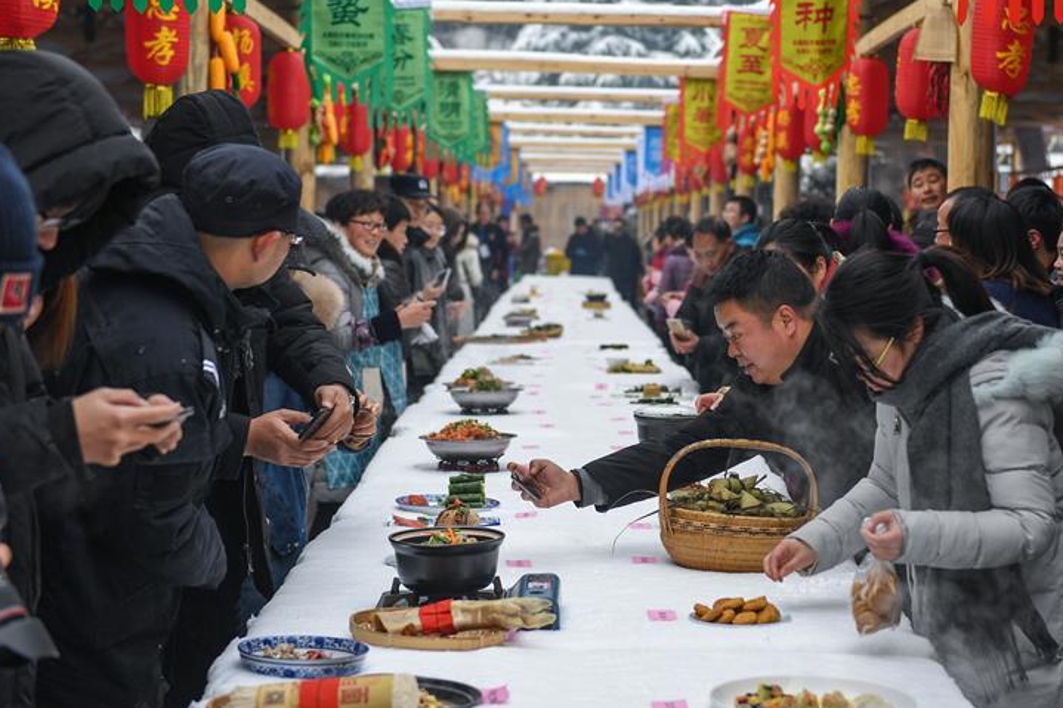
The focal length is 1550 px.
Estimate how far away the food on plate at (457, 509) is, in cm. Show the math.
Endpoints: (435, 518), (479, 518)
Real span ≈ 10.8 cm
Span in the image = 479 - 435 = 44 px
Distance from the camera = focal length · real span / span in the image = 1550 · 10.8 / 44 = 380.5 cm
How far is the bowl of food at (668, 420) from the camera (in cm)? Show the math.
Endpoints: (635, 425), (696, 414)
Real span ≈ 19.6 cm
Span in the image = √((696 - 635)² + (425 - 414)²) = 62 px
Distance from the camera = focal length · real span / span in the image = 1550 · 19.6 / 62 = 490.0 cm
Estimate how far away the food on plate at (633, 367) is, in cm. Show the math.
Endpoints: (606, 367), (660, 368)
Real span ≈ 28.2 cm
Span in the image = √((660 - 606)² + (368 - 367)²) = 54 px
Distance from the camera = focal length · real span / span in the image = 1550 · 28.2 / 54 = 809.4 cm
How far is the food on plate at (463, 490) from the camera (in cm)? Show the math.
Endpoints: (445, 495), (486, 495)
Real span ≈ 10.7 cm
Span in the image = 486 - 445 = 41 px
Distance from the camera = focal length · real span / span in the image = 1550 · 10.7 / 41 = 404.5 cm
